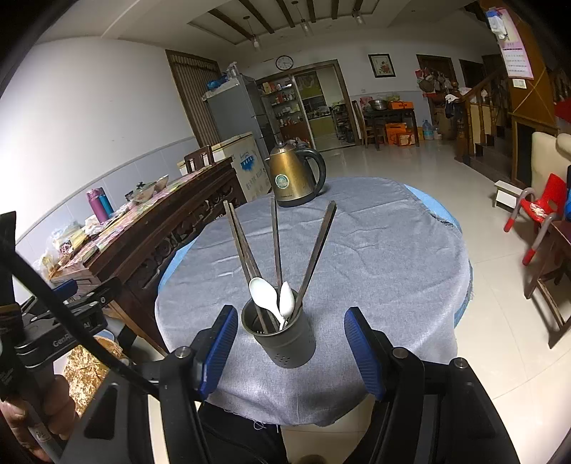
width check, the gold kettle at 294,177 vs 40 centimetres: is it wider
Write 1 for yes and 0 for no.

0

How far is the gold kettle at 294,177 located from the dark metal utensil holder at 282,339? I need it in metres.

about 0.590 metres

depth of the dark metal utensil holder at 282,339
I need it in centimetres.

about 24.3 centimetres

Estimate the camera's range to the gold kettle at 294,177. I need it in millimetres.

about 713 millimetres

